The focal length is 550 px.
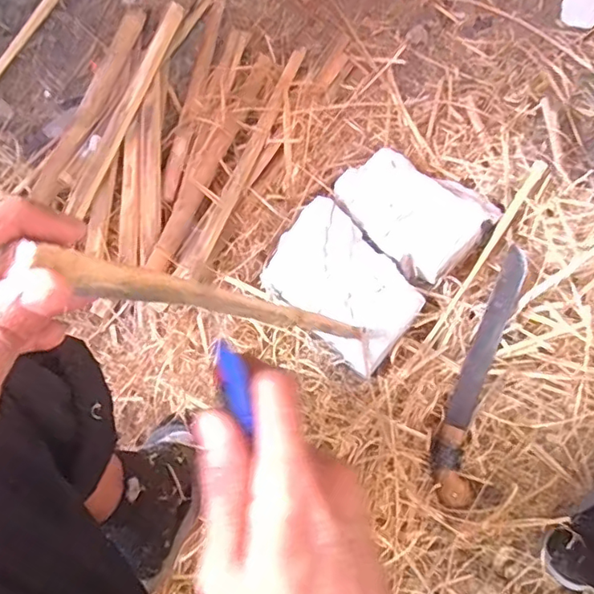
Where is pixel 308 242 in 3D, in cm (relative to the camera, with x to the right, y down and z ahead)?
(1.5, -7.0, 71.1)

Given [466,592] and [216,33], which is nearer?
[466,592]

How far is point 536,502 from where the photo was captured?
2.202 feet

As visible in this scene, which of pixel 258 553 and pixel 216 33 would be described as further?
pixel 216 33

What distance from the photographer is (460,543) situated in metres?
0.662

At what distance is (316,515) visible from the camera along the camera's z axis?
0.204 m

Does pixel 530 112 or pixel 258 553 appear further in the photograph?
pixel 530 112

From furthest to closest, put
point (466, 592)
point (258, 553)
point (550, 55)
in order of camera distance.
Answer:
point (550, 55)
point (466, 592)
point (258, 553)

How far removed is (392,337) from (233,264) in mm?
242

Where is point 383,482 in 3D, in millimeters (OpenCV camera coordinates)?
(105, 224, 663)

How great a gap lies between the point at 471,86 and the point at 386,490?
0.644m

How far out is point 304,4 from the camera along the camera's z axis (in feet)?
3.135

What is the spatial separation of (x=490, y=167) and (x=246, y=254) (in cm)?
37.6

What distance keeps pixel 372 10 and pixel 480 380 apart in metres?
0.673

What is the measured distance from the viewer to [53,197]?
0.790 meters

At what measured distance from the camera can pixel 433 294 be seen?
0.711 metres

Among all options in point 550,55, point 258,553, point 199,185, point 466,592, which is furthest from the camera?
point 550,55

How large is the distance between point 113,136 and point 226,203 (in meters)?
0.214

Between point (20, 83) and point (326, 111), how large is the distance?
50.2cm

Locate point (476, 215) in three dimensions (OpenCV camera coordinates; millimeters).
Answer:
(230, -104, 700)

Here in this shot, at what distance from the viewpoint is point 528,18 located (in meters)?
0.944

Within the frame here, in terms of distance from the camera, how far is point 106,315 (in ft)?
2.431

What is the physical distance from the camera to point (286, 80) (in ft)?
2.900
